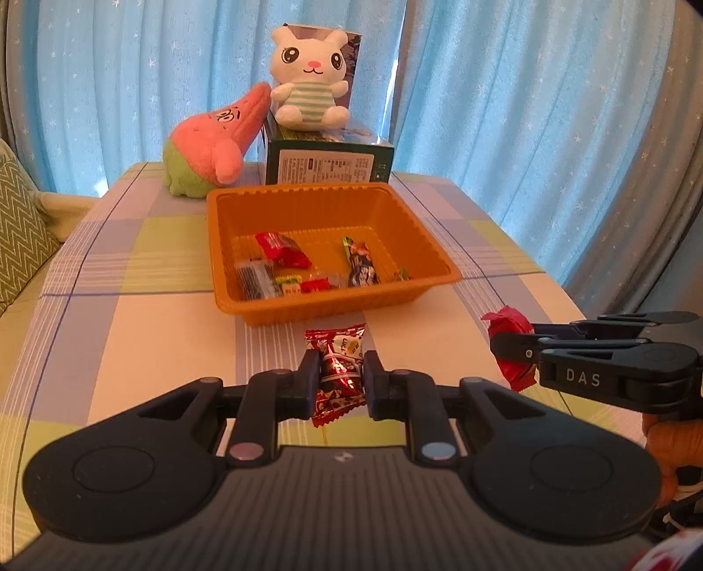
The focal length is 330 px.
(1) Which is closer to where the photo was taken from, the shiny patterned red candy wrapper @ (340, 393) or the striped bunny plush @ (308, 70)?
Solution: The shiny patterned red candy wrapper
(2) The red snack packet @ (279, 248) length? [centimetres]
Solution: Approx. 7.7 cm
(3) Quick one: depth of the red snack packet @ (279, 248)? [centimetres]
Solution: Approx. 37.2 cm
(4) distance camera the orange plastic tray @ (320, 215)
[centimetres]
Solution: Approx. 46.6 cm
